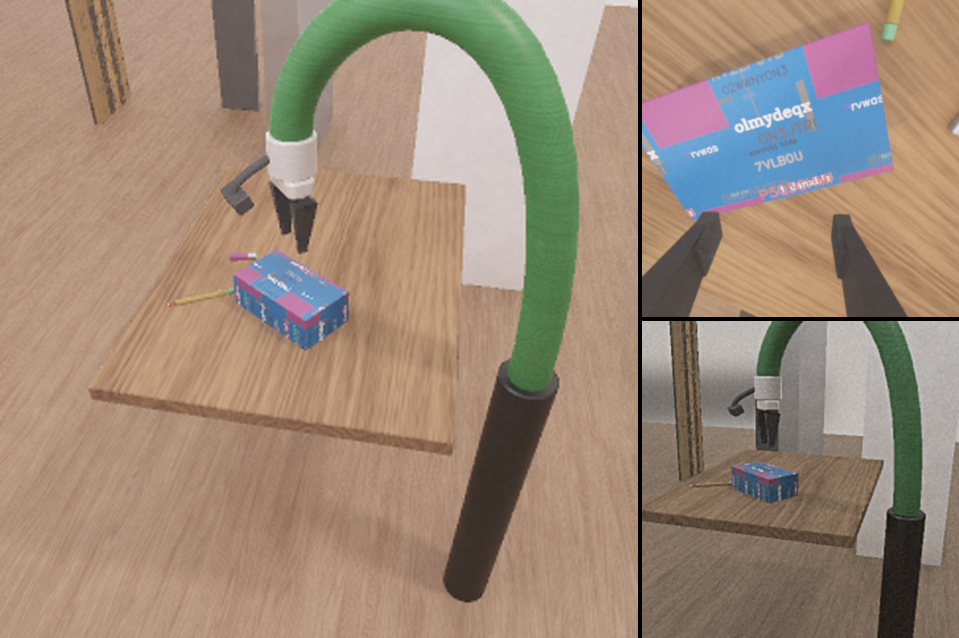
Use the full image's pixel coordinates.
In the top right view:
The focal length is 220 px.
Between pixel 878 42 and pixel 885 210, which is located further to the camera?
pixel 885 210

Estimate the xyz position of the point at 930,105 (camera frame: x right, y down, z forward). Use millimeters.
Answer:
(121, -50, 209)

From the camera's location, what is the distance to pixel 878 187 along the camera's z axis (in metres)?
0.25

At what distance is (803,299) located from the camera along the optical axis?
0.34 m

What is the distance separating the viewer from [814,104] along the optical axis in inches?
5.79

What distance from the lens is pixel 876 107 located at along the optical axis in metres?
0.15

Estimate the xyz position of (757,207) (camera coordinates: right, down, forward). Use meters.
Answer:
(-0.051, 0.058, 0.268)

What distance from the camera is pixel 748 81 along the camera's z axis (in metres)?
0.14

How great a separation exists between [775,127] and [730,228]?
0.18 m

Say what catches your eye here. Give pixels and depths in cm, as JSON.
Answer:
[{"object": "box", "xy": [770, 127], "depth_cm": 15.5}]

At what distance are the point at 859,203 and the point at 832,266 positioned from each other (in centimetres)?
10.9

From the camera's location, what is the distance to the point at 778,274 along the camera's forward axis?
12.55 inches

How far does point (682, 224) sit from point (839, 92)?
0.26 meters

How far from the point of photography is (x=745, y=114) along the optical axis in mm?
152

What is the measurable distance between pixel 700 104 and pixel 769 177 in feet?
0.23

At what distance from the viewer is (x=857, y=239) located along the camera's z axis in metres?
0.09
